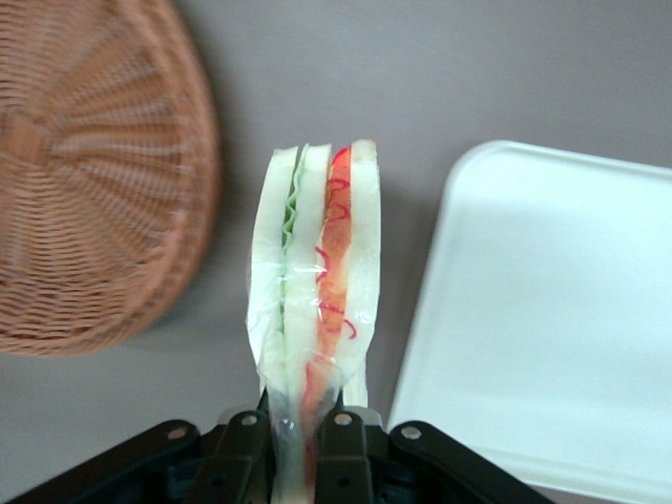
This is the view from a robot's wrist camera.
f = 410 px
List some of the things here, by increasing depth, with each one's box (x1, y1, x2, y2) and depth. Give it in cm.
brown wicker basket: [0, 0, 219, 356], 28.6 cm
white plastic tray: [391, 142, 672, 503], 30.9 cm

